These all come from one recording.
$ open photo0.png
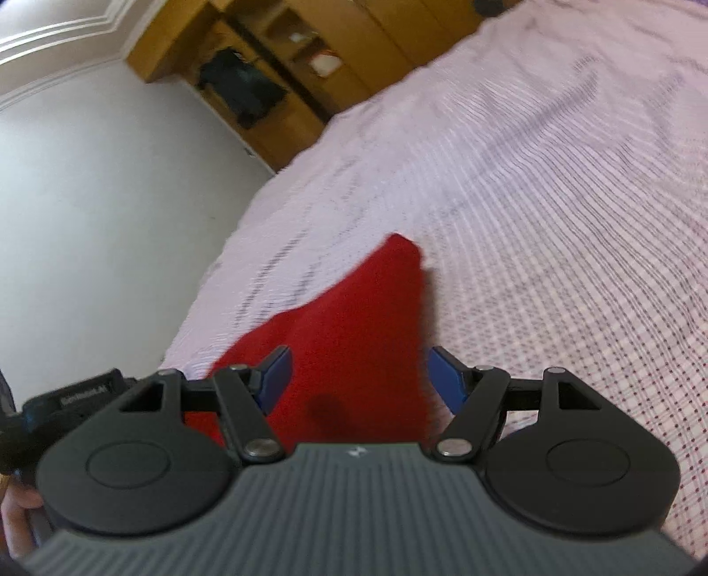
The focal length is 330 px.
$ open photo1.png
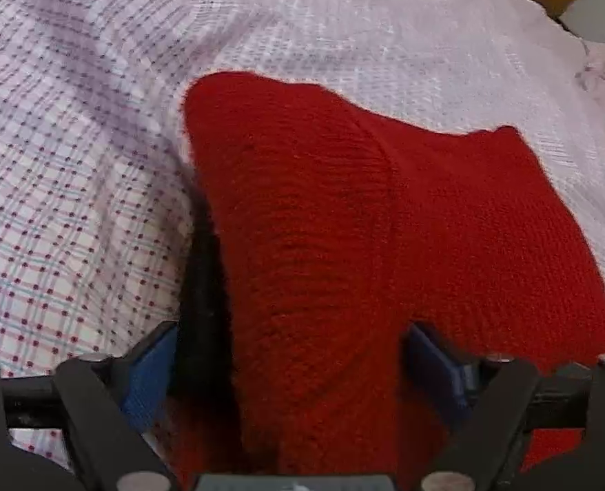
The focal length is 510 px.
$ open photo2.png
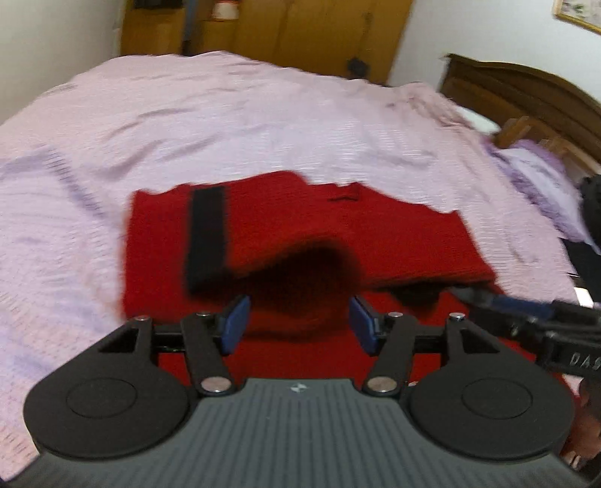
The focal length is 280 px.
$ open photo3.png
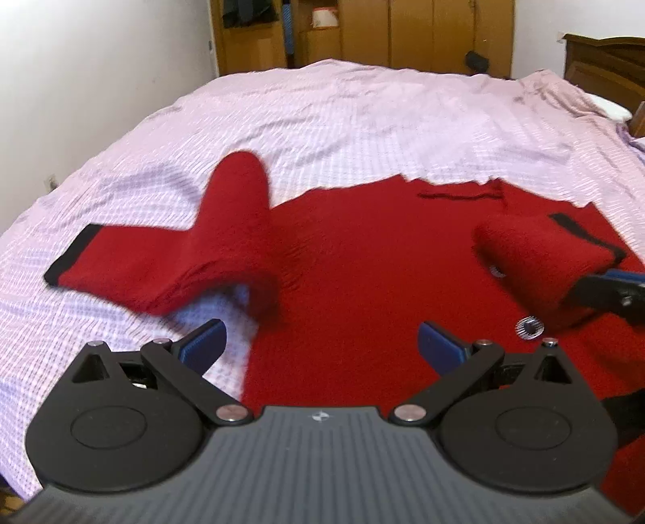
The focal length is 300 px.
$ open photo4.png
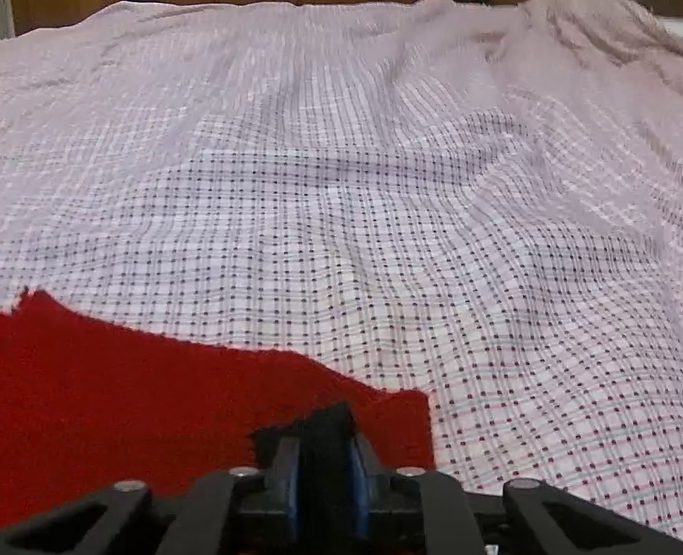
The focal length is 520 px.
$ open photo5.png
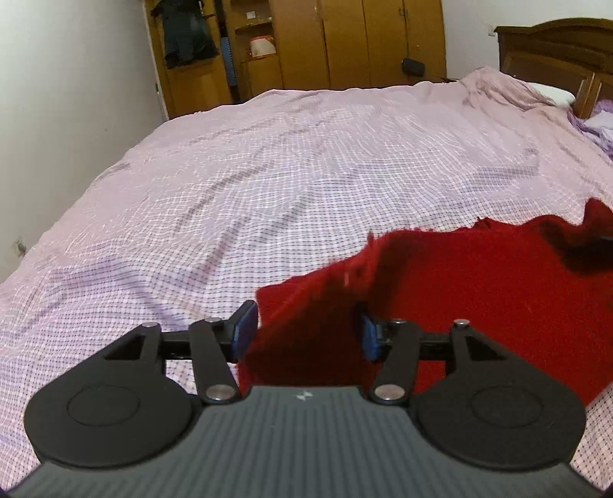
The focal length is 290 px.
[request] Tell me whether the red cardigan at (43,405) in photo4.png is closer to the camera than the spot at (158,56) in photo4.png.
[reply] yep
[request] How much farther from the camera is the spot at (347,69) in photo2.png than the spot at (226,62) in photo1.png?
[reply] 2.16 metres
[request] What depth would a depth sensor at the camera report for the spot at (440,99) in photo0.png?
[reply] about 0.67 metres
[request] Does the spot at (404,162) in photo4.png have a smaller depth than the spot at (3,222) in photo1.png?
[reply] nope
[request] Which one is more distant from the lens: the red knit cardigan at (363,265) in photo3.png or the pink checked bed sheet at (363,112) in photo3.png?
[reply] the pink checked bed sheet
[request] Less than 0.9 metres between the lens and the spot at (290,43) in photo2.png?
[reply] nope
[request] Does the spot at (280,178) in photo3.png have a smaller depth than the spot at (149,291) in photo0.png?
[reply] yep
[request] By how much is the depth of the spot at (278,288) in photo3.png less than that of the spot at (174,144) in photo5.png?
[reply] 0.59 metres
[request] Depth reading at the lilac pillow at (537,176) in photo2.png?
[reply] about 0.73 metres
